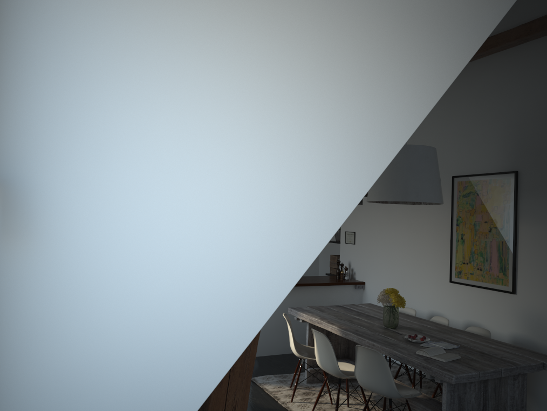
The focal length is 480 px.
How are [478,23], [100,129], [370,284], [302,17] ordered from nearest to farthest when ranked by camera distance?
[100,129]
[302,17]
[478,23]
[370,284]

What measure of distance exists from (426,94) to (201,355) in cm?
98

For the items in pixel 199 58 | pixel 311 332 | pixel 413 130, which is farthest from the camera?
pixel 311 332

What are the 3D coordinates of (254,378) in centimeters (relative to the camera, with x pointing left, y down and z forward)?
(21, 188, 519)

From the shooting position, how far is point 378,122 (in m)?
1.36

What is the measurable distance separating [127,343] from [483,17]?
1431 millimetres

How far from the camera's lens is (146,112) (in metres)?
1.08

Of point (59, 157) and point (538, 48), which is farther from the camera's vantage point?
point (538, 48)

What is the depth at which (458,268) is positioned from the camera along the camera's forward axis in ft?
17.0

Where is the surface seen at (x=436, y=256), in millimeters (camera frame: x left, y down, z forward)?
(-1881, 586, 5539)

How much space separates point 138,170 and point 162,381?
482mm

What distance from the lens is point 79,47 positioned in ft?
3.34

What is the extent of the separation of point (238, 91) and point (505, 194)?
167 inches

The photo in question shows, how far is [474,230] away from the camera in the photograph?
5.03 meters

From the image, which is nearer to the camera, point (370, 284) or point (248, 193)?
point (248, 193)

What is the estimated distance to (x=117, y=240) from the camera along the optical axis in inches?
41.3

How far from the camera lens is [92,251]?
103 centimetres

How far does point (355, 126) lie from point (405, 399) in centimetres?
320

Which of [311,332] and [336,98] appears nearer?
[336,98]

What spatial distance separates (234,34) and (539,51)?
14.2 ft

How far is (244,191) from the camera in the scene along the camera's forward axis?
1178mm

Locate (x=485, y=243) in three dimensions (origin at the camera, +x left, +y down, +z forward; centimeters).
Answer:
(-217, 39, 490)

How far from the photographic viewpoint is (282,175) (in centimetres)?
122
